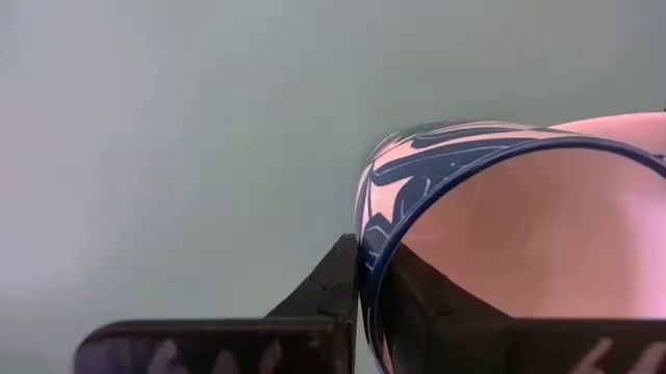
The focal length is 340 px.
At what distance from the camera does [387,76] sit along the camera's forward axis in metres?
0.174

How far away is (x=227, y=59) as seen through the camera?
163 mm

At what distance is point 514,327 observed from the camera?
35mm

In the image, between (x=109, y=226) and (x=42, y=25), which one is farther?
(x=109, y=226)

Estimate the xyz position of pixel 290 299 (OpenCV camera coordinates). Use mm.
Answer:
(-9, 21, 66)

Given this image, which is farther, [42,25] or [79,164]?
[79,164]

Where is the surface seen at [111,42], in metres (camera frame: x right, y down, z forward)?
(-0.105, -0.069, 0.155)

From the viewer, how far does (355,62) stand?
170mm

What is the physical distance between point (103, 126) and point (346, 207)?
0.433ft

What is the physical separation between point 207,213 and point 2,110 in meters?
0.106

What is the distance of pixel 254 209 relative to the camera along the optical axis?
18.9 cm

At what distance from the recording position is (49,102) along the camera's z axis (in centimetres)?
16.1

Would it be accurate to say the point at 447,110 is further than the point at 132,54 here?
Yes

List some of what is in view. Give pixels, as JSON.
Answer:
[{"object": "patterned mug", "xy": [500, 217]}]

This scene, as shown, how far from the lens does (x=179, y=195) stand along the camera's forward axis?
0.597 ft

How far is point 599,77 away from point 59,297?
1.096 ft

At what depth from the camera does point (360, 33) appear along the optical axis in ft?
0.545

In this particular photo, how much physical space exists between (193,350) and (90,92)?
17.5cm
